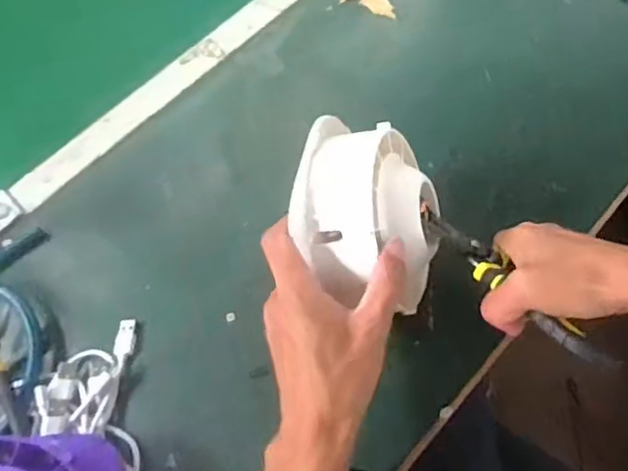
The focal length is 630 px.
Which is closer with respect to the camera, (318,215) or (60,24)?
(318,215)

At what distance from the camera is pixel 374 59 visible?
62.4 centimetres

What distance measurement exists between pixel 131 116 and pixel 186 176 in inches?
3.99

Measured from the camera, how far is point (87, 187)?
2.074 ft

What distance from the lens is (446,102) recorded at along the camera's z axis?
1.916ft

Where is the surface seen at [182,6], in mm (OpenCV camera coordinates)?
(-180, -331, 938)

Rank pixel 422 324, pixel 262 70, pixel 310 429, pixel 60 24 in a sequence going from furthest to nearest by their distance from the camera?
pixel 60 24, pixel 262 70, pixel 422 324, pixel 310 429

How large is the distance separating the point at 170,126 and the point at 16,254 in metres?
0.166

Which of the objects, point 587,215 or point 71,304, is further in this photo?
point 71,304

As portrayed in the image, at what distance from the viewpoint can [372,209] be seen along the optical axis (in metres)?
0.399

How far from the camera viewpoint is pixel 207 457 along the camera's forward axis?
1.665 ft

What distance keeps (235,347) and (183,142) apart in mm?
204

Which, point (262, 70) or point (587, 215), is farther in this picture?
point (262, 70)

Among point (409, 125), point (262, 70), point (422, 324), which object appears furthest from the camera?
point (262, 70)

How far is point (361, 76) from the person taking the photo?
0.620 metres

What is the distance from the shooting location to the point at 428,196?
455mm

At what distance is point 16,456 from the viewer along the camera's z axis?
18.69 inches

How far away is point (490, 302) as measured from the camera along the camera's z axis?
382mm

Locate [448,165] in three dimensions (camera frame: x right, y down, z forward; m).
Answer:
(0.122, -0.064, 0.554)

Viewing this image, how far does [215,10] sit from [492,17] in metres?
0.487

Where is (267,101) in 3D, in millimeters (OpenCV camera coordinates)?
(-40, -131, 626)

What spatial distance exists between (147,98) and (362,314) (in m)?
0.385

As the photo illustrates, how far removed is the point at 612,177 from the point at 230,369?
35.2 centimetres
